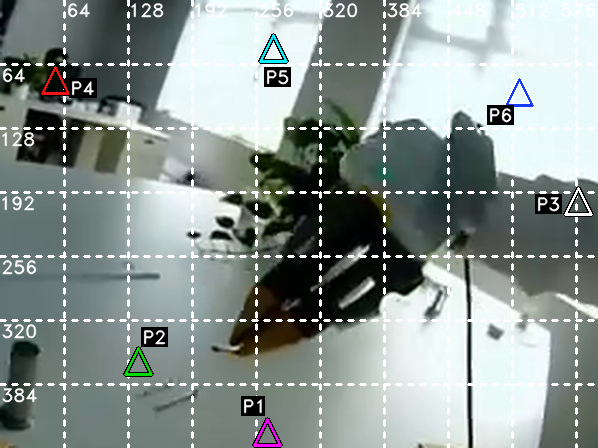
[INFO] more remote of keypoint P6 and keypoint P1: Keypoint P6.
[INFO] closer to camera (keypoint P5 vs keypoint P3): Keypoint P3.
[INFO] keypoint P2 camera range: 0.39 metres.
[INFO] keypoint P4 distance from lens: 3.26 metres.
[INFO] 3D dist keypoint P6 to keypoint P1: 2.56 metres.
